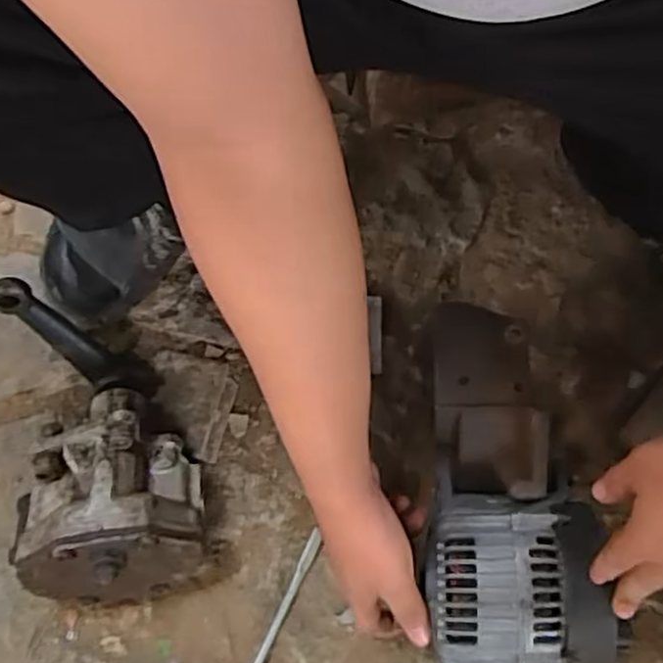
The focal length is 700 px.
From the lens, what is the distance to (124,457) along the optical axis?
1.980 ft

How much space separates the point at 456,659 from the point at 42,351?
0.45 m

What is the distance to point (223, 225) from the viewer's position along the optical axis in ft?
1.29

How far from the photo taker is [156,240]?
0.65m

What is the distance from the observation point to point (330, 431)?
0.47m

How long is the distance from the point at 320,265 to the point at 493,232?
0.35 meters

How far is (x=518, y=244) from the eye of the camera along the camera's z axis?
2.352ft

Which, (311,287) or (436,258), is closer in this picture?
(311,287)

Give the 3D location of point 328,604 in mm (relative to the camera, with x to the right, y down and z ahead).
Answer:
(4, 236, 652)

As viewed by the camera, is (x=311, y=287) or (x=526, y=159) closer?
(x=311, y=287)

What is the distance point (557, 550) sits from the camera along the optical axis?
20.86 inches

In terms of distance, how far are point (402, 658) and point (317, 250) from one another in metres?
0.41

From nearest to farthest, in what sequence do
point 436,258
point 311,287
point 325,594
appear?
point 311,287 < point 325,594 < point 436,258

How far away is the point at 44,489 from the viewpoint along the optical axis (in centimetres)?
61.5

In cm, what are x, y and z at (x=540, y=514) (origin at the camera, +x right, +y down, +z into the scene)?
(16.5, 13.8, 54.3)

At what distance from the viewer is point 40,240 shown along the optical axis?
0.73m

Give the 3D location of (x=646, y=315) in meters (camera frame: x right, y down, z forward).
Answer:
(0.327, -0.019, 0.686)

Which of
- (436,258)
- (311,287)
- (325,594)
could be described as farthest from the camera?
(436,258)

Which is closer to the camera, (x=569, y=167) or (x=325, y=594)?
(x=325, y=594)

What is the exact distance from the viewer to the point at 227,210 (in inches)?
15.15

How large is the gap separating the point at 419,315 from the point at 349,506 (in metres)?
0.28

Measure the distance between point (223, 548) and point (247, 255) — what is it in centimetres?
35.7

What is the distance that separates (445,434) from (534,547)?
0.11 meters
